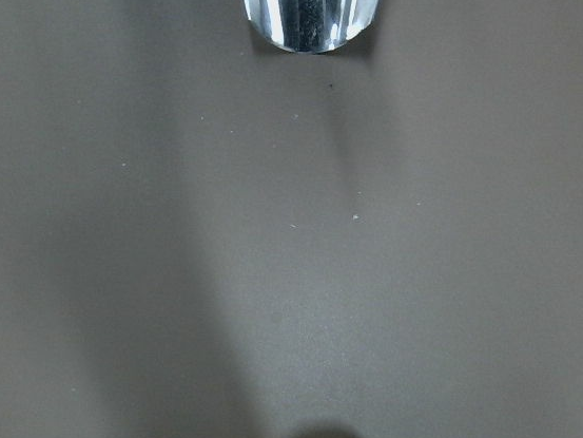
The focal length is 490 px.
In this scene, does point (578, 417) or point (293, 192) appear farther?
point (578, 417)

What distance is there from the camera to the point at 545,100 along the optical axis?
0.971ft

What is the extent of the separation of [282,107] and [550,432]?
276mm

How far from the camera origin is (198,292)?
30.6 centimetres

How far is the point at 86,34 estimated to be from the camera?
0.28 meters

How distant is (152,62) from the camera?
0.29 m

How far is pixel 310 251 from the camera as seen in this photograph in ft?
1.00

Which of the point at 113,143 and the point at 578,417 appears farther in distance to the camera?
the point at 578,417

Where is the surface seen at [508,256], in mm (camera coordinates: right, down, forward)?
(136, 24, 309)

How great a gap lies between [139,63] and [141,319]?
0.513 feet

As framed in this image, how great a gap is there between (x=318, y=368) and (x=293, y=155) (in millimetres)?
137

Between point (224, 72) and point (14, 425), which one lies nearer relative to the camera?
point (224, 72)

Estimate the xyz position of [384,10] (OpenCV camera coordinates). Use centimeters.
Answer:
(5.4, -12.3, 28.6)

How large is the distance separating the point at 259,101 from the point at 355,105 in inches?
2.27

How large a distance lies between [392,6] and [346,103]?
0.06 meters

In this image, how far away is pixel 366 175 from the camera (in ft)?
0.98

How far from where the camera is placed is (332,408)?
31.9 centimetres

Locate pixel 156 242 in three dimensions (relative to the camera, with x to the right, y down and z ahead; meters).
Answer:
(-0.084, 0.014, 0.300)

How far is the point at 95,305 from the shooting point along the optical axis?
0.999 ft

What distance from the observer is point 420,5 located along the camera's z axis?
28.6cm

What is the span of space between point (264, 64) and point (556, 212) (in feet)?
0.66
